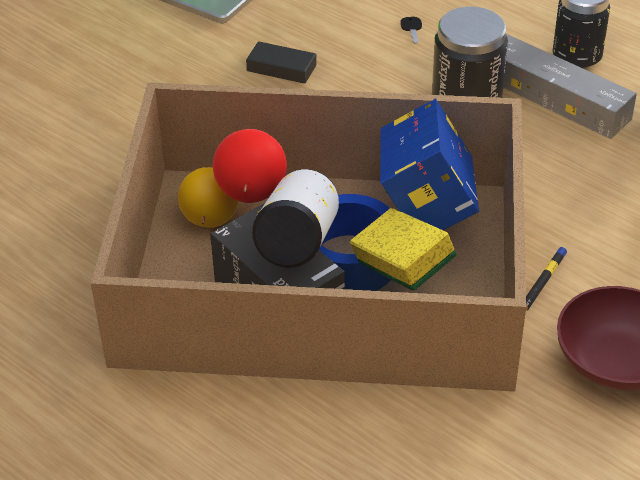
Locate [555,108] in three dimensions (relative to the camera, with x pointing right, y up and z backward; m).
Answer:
(0.277, 0.154, -1.639)

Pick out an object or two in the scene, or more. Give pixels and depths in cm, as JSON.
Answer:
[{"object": "sponge", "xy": [403, 248], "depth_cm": 133.9}, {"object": "jar", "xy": [470, 53], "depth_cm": 156.9}]

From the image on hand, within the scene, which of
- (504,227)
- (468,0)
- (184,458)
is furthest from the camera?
(468,0)

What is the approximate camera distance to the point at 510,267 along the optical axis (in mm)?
1358

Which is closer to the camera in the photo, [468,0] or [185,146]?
[185,146]

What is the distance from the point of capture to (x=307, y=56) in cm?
169.6

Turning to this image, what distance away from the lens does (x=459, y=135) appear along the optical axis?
1504 millimetres

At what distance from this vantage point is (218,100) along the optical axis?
149.9 centimetres

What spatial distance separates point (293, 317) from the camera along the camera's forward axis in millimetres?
1298

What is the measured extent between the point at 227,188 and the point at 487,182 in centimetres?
30.3

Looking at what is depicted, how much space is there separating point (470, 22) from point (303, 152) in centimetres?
24.8

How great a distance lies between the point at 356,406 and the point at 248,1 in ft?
2.219

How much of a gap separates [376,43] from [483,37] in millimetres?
209

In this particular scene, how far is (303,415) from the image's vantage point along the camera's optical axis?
1.328 m

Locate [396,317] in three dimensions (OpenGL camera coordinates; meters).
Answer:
(0.070, -0.071, -1.286)

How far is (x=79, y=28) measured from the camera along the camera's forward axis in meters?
1.779

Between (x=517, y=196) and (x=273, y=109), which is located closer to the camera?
(x=517, y=196)

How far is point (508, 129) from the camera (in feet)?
4.895
